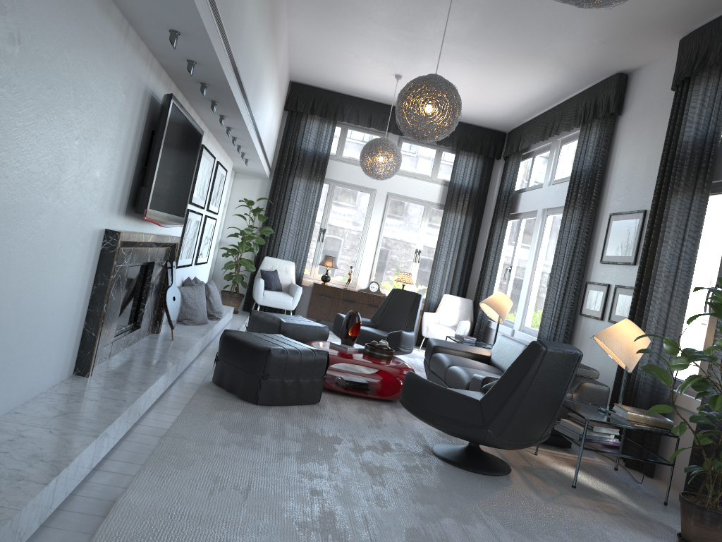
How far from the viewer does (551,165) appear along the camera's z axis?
24.5 feet

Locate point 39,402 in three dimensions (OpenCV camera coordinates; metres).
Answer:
(-1.37, 0.67, 2.67)

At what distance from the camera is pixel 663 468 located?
4251 millimetres

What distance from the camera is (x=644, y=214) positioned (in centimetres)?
515

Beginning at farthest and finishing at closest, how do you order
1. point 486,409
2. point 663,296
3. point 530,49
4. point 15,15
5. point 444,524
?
point 530,49 → point 663,296 → point 486,409 → point 444,524 → point 15,15

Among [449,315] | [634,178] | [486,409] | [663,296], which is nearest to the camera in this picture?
[486,409]

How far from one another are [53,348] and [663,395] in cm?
376

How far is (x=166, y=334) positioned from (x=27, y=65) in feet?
10.4

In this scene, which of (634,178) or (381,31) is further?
(381,31)

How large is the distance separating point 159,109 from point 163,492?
7.50 feet

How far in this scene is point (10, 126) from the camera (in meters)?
2.02

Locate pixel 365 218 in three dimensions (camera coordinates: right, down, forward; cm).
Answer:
(7, -40, 901)

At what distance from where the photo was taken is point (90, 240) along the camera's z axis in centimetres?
303

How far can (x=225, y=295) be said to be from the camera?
8.18 meters

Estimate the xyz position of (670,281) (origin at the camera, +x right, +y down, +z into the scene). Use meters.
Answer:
(2.18, 0.25, 4.40)

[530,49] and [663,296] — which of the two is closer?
[663,296]

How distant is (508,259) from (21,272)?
6.91m

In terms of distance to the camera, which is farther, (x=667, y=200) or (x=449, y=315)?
(x=449, y=315)

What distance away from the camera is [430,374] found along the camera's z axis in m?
5.79

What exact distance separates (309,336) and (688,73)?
12.3ft

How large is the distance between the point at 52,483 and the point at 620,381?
4095 millimetres

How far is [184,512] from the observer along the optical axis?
2245mm

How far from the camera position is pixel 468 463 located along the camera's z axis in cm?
354
